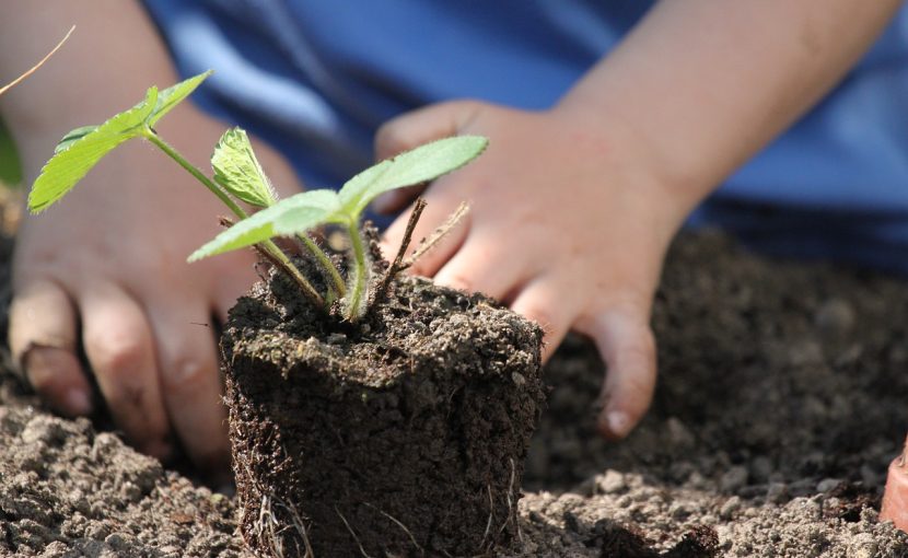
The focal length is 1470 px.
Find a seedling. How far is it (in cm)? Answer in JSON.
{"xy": [258, 193], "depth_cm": 34.4}
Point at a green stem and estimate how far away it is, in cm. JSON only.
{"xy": [236, 212], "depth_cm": 33.6}
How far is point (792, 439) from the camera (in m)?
0.451
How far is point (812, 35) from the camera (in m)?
0.506
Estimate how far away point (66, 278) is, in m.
0.462
